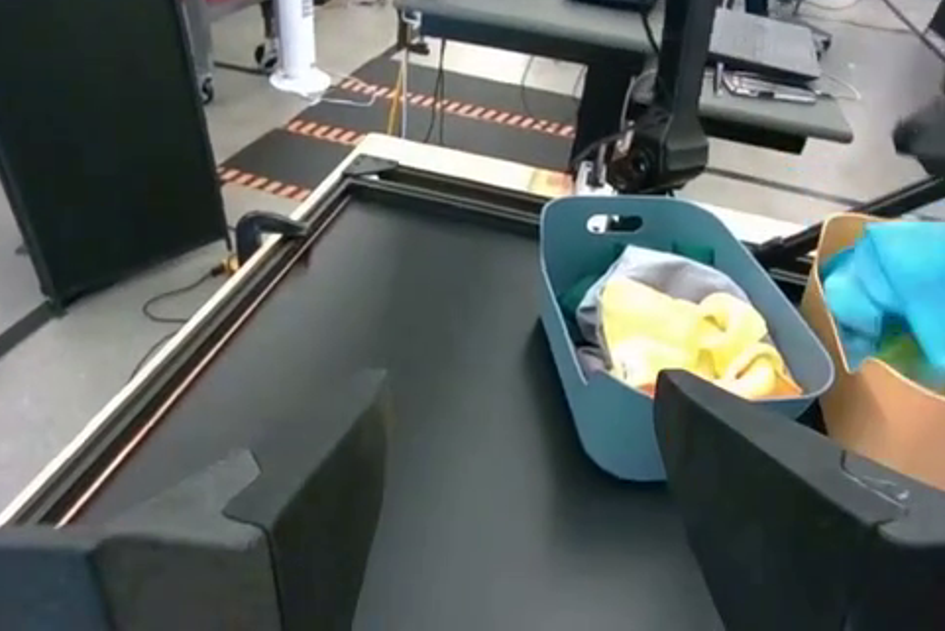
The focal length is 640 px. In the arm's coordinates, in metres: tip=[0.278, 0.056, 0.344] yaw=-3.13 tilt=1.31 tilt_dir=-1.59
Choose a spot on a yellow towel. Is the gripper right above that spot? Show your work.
Yellow towel: at (665, 333)
Going straight down, the gripper lands: below the picture
Error right in the picture ~ 0.170 m
Error up in the picture ~ 0.307 m
Picture right, in the arm's axes = (cos(yaw), sin(yaw)) = (cos(-3.13), sin(-3.13)) = (-1.000, -0.012)
Picture up, in the arm's axes = (-sin(yaw), cos(yaw)) = (0.012, -1.000)
Move = error right * picture right + error up * picture up = 0.170 * (-1.000, -0.012) + 0.307 * (0.012, -1.000) = (-0.166, -0.309) m
New position = tip + move = (0.278, 0.056) + (-0.166, -0.309) = (0.112, -0.253) m
Distance to move = sqrt((-0.166)**2 + (-0.309)**2) = 0.351 m
Lined up (within 0.02 m)? 0.351 >= 0.02, so no
